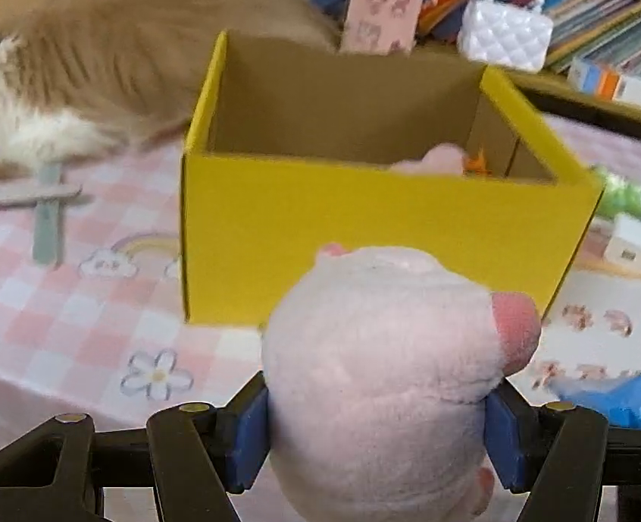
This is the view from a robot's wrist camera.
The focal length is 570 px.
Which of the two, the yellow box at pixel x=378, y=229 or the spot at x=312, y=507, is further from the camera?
yellow box at pixel x=378, y=229
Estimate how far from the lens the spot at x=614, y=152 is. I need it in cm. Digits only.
66.7
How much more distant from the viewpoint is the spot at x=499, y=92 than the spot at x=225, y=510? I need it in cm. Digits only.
36.7
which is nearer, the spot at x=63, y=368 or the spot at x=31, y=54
spot at x=63, y=368
